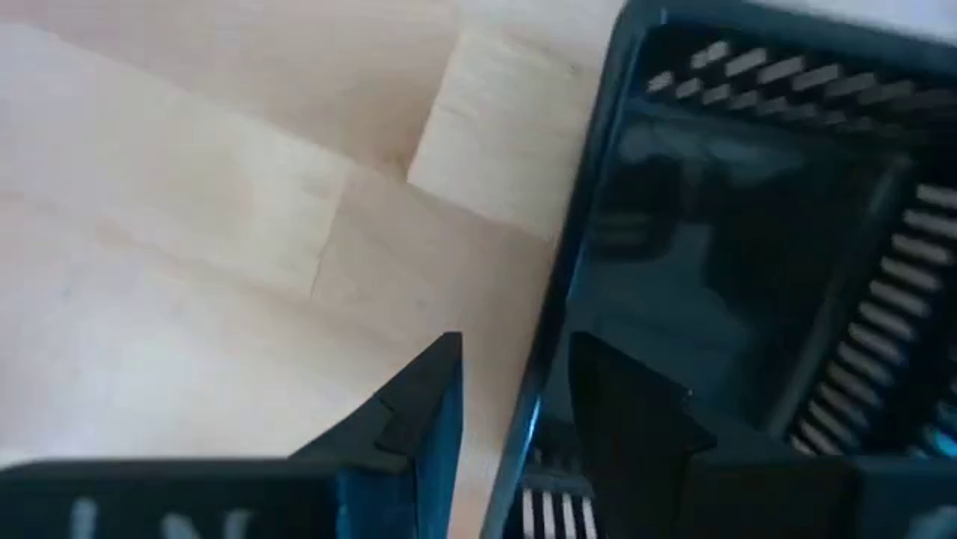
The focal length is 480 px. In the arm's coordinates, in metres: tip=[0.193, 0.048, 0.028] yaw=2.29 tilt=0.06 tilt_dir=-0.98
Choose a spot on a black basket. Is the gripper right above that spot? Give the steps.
Black basket: at (755, 267)
Spot straight below the gripper: (519, 280)
Gap right in the picture ≈ 0.072 m
Gap up in the picture ≈ 0.005 m
Picture right, in the arm's axes = (cos(yaw), sin(yaw)) = (cos(2.29), sin(2.29)) = (-0.659, 0.752)
Picture up, in the arm's axes = (-sin(yaw), cos(yaw)) = (-0.752, -0.659)
Move = gap right · picture right + gap up · picture up = 0.072 · (-0.659, 0.752) + 0.005 · (-0.752, -0.659) = (-0.051, 0.051) m
New position = tip + move = (0.193, 0.048) + (-0.051, 0.051) = (0.142, 0.099) m
Length of the move = √((-0.051)² + 0.051²) = 0.072 m
Lined up (within 0.02 m)? 0.072 ≥ 0.02, so no
